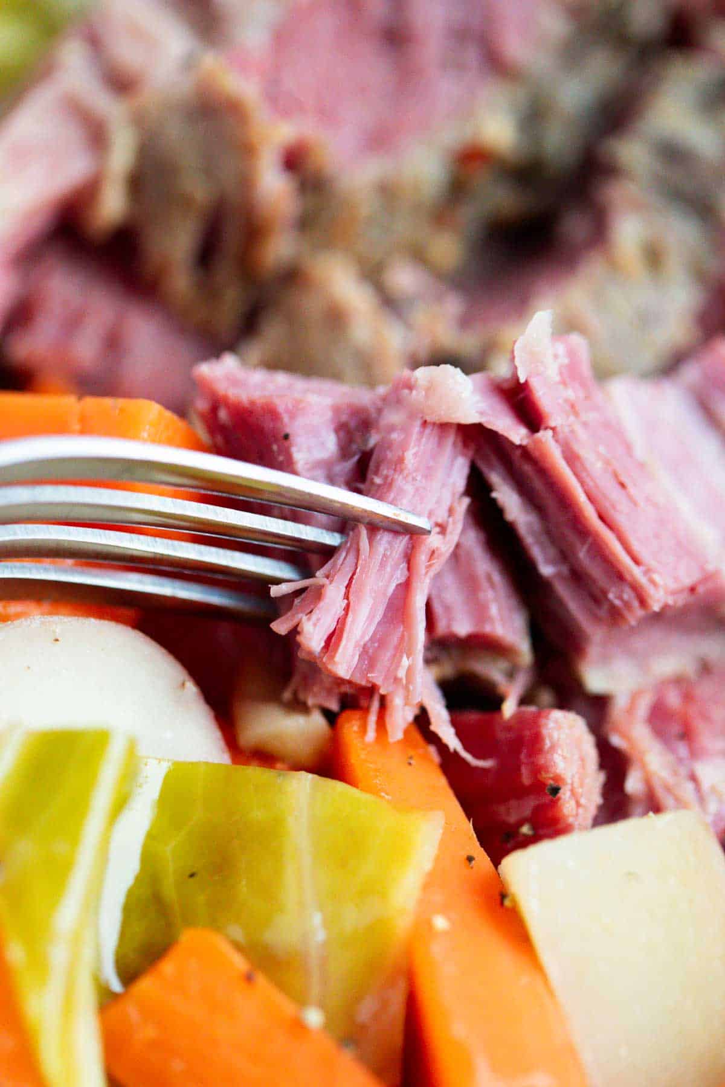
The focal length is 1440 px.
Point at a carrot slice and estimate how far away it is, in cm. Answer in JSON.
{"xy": [136, 422], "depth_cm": 18.8}
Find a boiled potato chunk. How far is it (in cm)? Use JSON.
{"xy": [276, 714], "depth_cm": 18.7}
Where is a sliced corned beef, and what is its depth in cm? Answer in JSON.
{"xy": [388, 563], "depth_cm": 17.6}
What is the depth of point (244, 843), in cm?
16.5
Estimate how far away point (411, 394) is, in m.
0.181
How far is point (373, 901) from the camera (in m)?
0.161
